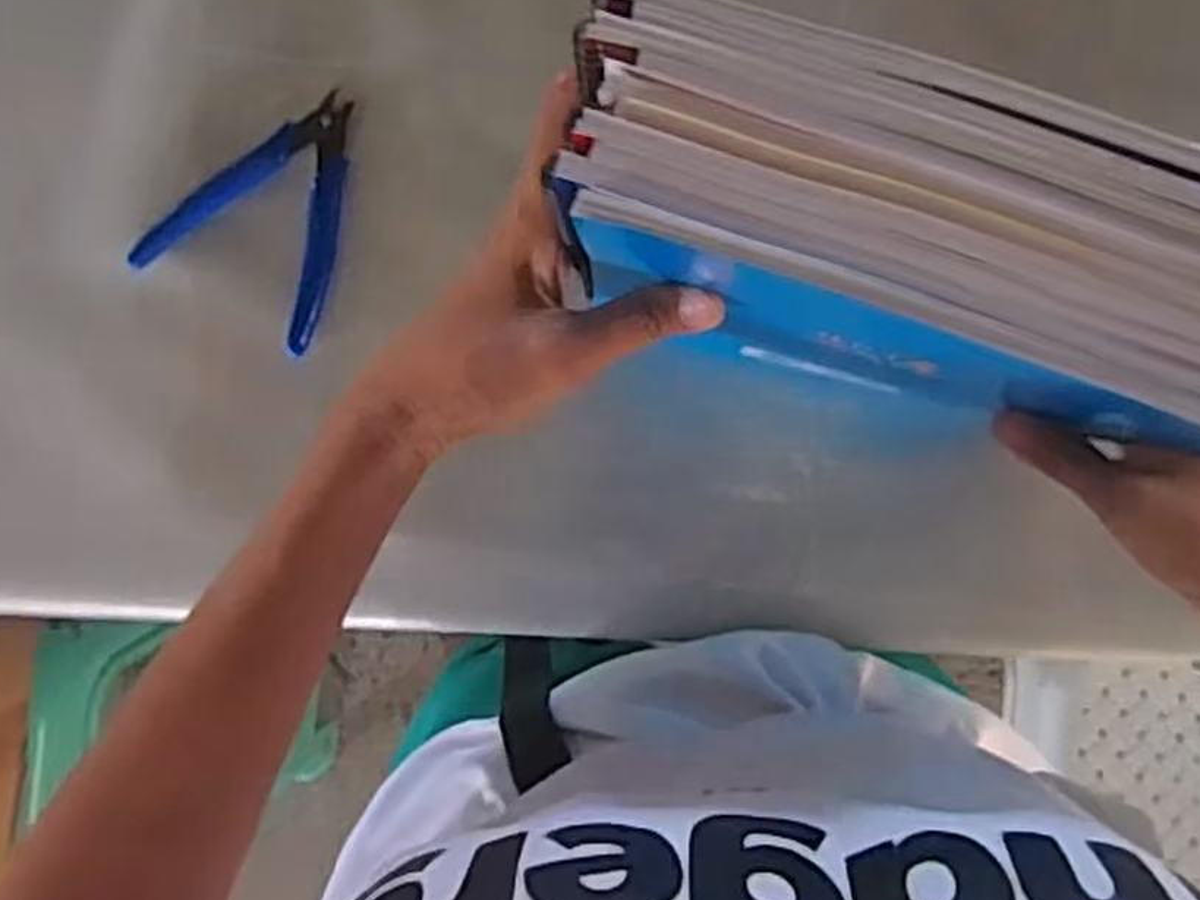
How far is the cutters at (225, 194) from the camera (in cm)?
50.1
